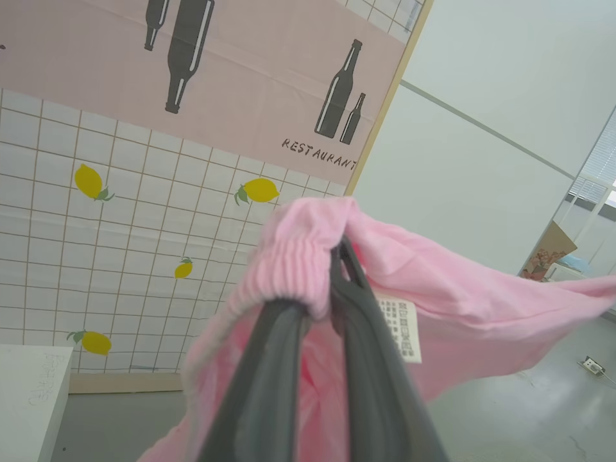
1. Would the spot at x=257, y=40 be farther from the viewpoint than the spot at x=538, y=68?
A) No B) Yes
A)
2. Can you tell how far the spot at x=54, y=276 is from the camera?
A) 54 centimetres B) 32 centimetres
A)
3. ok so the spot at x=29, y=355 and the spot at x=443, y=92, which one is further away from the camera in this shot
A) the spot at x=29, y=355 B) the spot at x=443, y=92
B)
